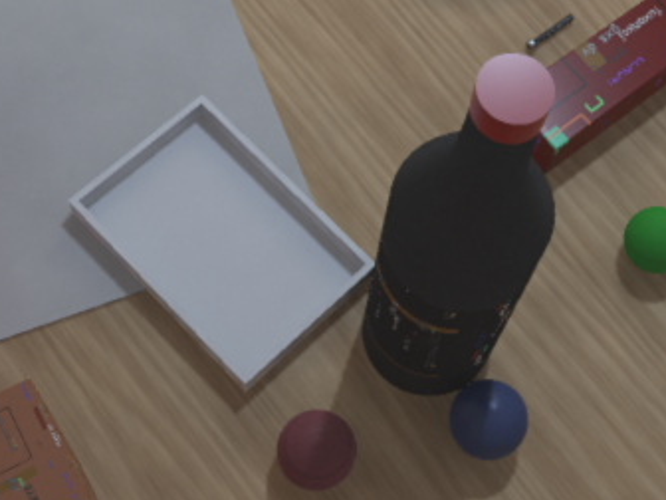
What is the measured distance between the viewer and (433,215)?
1.863 ft

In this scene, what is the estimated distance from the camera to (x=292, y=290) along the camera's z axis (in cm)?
77.2

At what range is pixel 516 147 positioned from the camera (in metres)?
0.51

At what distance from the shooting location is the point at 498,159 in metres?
0.52

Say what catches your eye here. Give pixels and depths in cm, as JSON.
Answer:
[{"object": "box", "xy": [653, 46], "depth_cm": 80.4}, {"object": "ball", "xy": [488, 419], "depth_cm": 71.2}]

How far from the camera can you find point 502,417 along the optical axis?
28.05 inches

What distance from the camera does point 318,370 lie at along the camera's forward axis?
76.2 centimetres
